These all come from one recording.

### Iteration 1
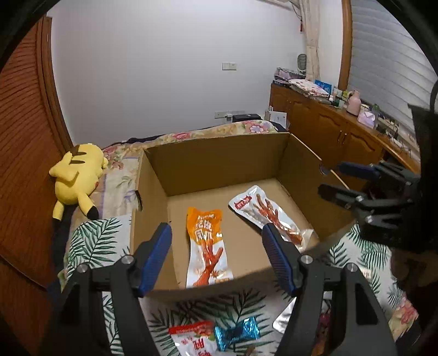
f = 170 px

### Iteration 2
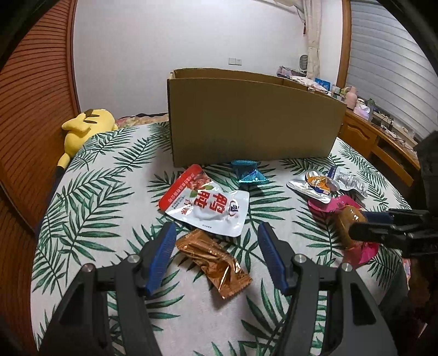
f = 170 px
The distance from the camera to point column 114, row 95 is 58.2 in.
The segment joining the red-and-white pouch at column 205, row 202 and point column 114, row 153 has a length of 8.2 in.
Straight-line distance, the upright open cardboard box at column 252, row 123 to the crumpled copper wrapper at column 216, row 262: 6.9 in.
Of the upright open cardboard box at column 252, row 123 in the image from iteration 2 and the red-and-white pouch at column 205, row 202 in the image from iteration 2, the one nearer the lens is the red-and-white pouch.
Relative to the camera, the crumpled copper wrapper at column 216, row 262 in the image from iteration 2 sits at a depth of 4.8 in.
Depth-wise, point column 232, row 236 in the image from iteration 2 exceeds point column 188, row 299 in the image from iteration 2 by 1.5 in.
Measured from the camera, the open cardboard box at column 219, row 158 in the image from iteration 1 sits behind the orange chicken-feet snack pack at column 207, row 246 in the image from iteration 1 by 2.9 in.
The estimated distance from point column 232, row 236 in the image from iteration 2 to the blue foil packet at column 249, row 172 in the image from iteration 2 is 3.7 in.
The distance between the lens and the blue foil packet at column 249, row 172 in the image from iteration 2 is 8.3 in.
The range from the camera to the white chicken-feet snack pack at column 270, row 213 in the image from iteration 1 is 12.1 in.
